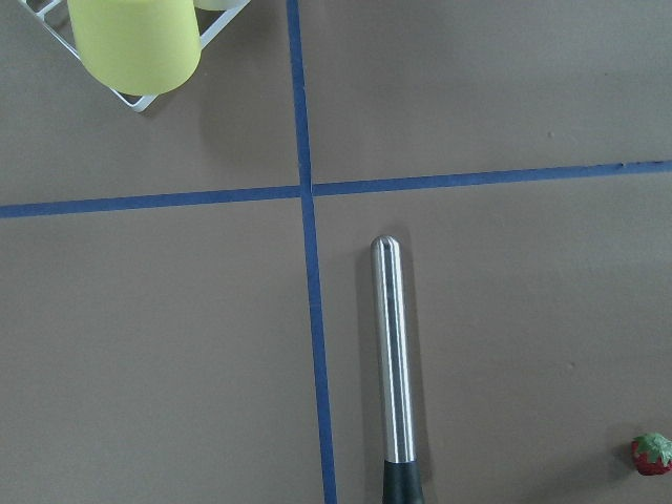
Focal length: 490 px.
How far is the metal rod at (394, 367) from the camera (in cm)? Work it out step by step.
Physical size ~ 17.3 cm
Edge pixels: (385, 236), (401, 462)
Apparent size = sqrt((401 - 385)**2 + (462 - 236)**2) = 227 px
Distance from the camera = focal length * physical size / apparent size = 490 * 17.3 / 227 = 37.3 cm
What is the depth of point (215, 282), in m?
0.387
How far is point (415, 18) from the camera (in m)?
0.403
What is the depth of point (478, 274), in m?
0.398
